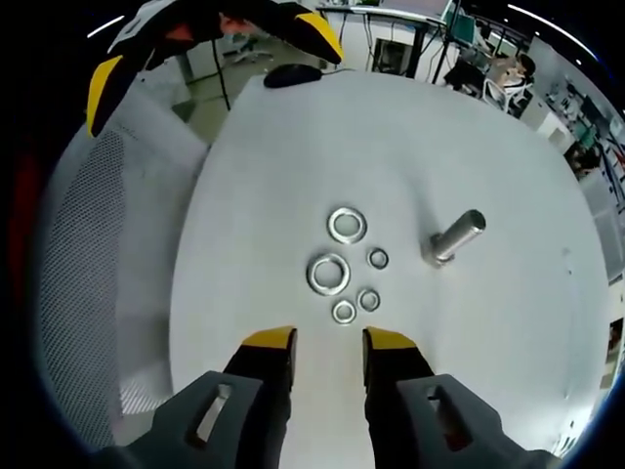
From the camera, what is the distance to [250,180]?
208 millimetres

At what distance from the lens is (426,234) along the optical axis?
0.593 ft

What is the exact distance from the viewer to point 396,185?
20.4cm

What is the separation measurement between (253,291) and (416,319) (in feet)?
0.447

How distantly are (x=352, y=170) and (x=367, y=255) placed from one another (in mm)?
96

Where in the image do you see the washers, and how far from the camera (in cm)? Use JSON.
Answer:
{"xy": [312, 275], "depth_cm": 16.5}

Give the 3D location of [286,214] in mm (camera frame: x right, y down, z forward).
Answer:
(-33, -23, 189)

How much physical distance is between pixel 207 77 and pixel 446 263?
360.5 cm

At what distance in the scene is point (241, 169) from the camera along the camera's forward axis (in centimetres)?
21.5

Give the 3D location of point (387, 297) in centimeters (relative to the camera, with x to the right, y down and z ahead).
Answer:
(5.3, 4.7, 15.7)

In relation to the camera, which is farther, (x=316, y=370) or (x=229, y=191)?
(x=229, y=191)

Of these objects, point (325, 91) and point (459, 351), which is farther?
point (325, 91)

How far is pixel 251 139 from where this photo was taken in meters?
0.238

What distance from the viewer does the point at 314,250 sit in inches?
6.87

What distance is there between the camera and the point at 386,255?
0.171 meters

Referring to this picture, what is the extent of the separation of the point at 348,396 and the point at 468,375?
114 mm

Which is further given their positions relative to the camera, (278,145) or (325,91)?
(325,91)

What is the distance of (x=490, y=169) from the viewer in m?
0.225
